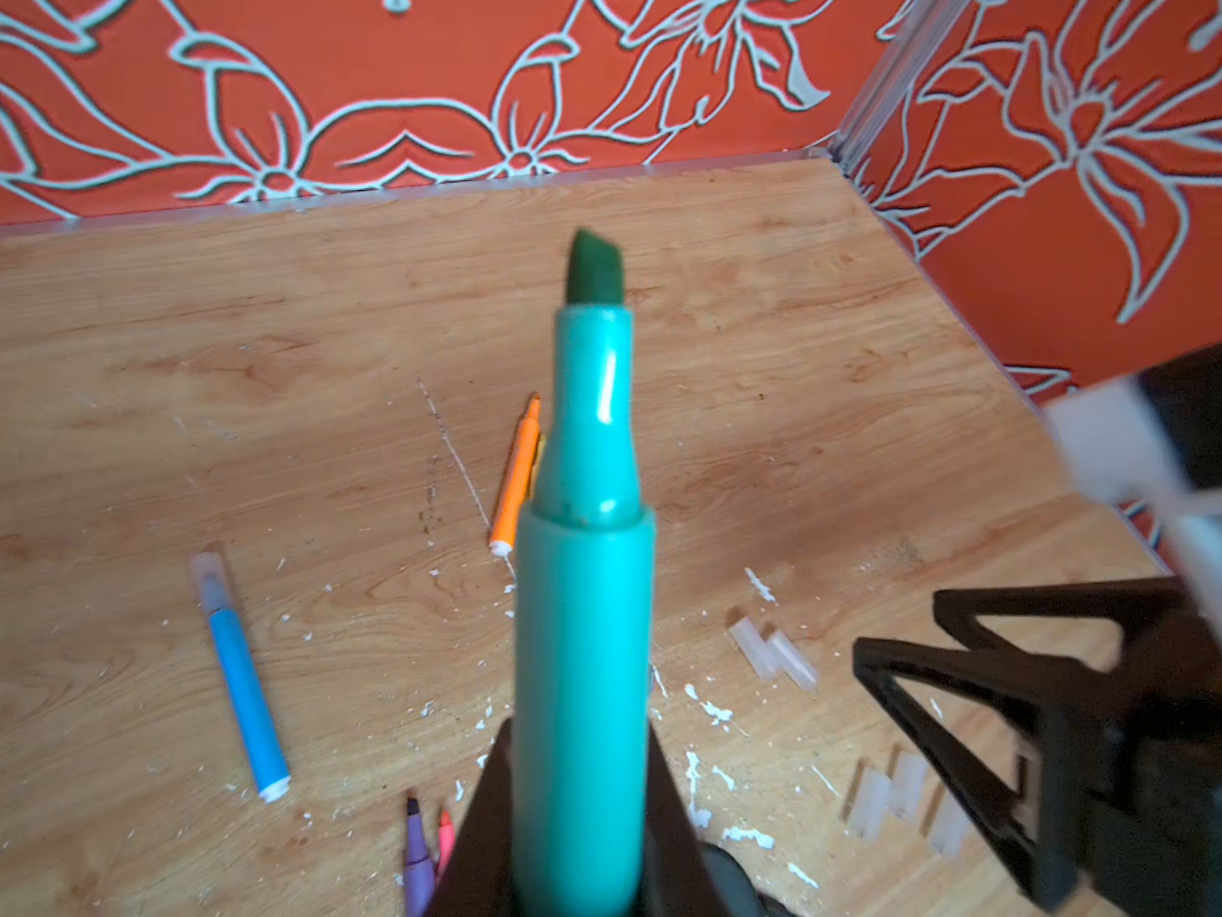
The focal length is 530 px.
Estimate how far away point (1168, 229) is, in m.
0.472
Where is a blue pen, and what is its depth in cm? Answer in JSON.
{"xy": [270, 769], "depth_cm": 27.2}
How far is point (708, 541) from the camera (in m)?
0.392
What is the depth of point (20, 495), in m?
0.319
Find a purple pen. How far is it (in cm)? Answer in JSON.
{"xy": [417, 855], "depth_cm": 27.0}
